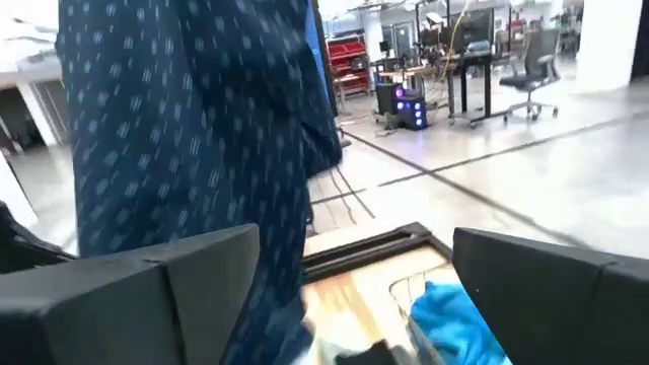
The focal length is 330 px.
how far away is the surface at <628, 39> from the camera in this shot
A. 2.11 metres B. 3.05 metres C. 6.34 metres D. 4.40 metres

D

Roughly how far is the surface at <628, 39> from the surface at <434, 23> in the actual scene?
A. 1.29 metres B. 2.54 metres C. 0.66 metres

B

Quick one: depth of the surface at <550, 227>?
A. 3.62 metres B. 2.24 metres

B

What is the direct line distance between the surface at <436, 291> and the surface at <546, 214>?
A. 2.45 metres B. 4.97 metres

A

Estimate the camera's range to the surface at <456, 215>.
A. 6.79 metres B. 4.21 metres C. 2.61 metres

C

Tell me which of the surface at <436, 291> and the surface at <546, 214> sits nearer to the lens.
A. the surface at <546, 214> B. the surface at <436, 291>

B

